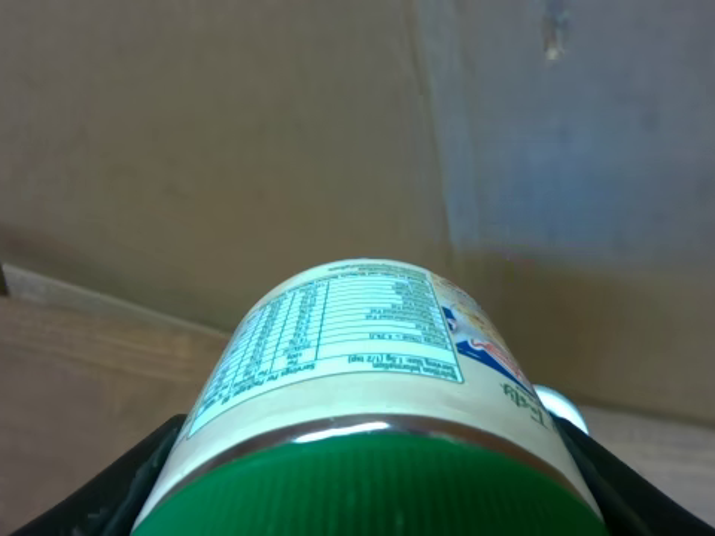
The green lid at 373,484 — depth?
5.8 cm.

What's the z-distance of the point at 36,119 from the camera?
30.7 cm.

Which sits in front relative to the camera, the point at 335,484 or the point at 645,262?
The point at 335,484.

